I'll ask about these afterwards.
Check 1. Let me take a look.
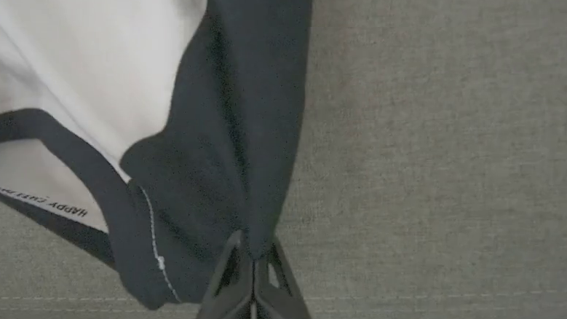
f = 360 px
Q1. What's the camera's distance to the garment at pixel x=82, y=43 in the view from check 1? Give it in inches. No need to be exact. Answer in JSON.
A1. {"value_in": 6}

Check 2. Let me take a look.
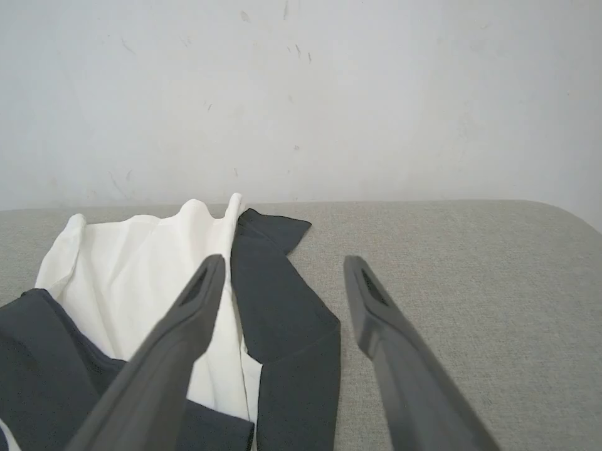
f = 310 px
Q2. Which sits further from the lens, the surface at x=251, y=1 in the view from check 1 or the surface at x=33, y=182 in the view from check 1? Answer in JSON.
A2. {"value": "surface at x=33, y=182 in the view from check 1"}

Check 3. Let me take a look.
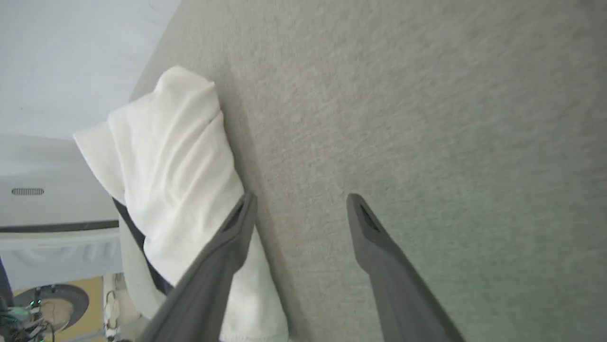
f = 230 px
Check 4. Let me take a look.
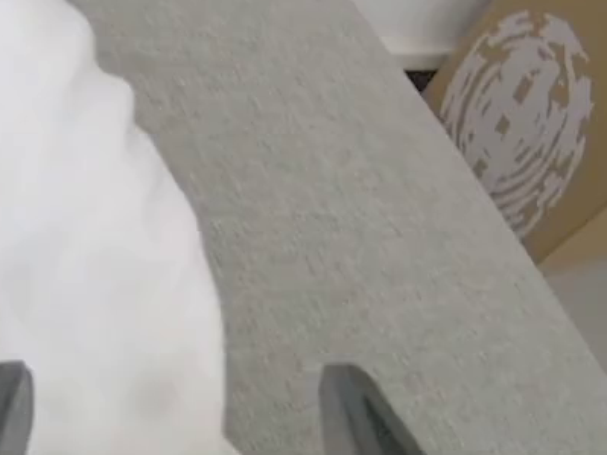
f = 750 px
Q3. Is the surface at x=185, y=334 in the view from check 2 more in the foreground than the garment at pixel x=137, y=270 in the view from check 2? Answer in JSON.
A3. {"value": true}

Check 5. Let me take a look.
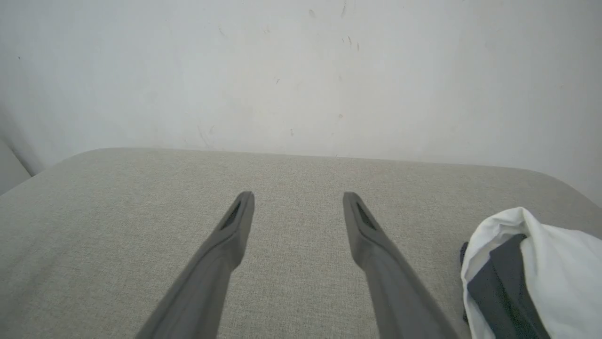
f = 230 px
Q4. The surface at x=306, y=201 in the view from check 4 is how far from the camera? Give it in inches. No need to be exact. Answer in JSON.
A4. {"value_in": 10}

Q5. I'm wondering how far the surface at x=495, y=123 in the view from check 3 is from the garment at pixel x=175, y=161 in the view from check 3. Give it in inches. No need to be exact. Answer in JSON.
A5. {"value_in": 7}

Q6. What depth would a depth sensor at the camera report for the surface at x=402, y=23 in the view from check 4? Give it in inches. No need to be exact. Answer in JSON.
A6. {"value_in": 38}

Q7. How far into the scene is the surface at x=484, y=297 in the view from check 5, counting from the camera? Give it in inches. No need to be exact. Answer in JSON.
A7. {"value_in": 7}

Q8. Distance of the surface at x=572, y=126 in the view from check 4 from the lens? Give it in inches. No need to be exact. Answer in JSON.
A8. {"value_in": 35}

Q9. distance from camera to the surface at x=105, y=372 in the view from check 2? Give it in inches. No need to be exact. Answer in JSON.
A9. {"value_in": 9}

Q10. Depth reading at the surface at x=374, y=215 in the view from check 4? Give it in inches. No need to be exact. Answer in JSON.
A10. {"value_in": 10}

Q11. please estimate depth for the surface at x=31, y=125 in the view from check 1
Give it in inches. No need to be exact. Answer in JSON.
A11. {"value_in": 6}

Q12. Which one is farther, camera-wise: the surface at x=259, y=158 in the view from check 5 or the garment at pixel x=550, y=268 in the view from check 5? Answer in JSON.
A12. {"value": "surface at x=259, y=158 in the view from check 5"}

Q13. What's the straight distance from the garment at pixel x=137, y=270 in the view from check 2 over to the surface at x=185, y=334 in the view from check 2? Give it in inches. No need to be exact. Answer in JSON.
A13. {"value_in": 12}

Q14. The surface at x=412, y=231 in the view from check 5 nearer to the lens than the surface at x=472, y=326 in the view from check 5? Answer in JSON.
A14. {"value": false}

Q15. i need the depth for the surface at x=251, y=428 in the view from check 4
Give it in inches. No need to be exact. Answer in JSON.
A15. {"value_in": 7}

